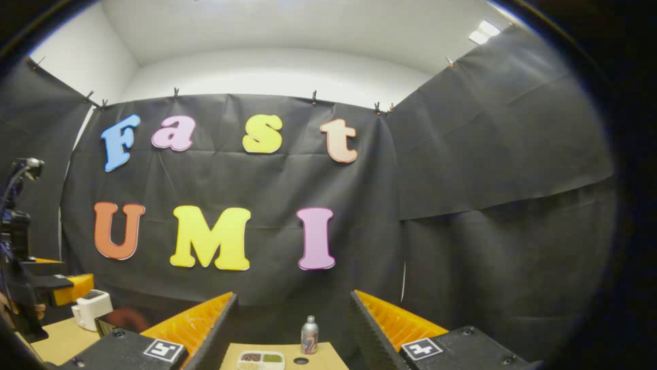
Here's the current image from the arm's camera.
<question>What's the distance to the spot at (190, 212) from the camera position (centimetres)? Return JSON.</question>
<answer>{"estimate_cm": 77.4}</answer>
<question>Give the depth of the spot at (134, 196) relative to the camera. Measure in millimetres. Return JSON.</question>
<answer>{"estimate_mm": 685}</answer>
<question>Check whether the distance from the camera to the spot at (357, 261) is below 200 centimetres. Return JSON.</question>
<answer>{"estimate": true}</answer>
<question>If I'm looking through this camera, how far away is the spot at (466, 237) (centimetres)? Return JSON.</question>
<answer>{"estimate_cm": 67.0}</answer>
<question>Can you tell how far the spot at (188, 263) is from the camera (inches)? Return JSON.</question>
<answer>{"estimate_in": 27.4}</answer>
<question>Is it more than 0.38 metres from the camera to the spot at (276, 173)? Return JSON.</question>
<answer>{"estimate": true}</answer>
